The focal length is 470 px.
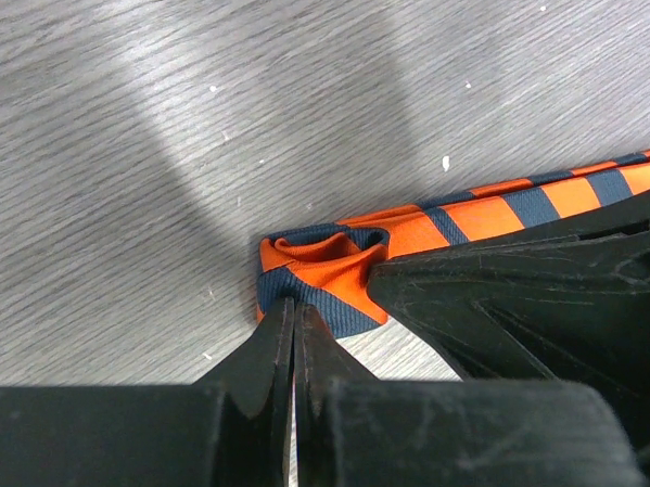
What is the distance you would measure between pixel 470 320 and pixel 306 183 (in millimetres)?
66

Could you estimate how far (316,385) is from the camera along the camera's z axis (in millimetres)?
78

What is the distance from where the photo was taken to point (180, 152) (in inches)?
5.15

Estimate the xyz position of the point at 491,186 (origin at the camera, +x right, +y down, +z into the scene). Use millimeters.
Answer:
(69, -24, 200)

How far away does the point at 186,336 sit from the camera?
0.489 feet

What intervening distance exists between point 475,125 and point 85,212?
0.474ft

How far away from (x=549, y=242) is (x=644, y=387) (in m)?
0.038

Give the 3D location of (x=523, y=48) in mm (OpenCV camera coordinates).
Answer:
(78, -77, 188)

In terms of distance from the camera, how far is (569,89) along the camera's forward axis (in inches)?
8.29

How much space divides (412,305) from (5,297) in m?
0.113

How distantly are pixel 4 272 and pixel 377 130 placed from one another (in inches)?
4.75

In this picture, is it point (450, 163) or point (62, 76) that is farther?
point (450, 163)

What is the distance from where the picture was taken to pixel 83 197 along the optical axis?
0.121 m

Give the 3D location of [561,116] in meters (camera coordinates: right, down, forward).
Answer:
(0.105, -0.056, 0.214)

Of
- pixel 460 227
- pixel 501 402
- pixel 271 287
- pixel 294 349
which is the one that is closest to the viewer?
pixel 501 402

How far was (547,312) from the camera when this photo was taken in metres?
0.116

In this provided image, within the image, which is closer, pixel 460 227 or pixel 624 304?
pixel 624 304

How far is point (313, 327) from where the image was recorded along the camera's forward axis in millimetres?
116

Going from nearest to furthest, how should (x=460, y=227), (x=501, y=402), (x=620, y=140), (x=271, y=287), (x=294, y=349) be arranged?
(x=501, y=402)
(x=294, y=349)
(x=271, y=287)
(x=460, y=227)
(x=620, y=140)

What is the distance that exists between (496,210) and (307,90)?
3.75 inches

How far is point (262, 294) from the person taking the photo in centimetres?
14.9

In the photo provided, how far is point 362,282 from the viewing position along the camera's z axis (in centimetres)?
15.7

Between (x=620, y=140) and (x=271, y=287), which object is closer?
(x=271, y=287)
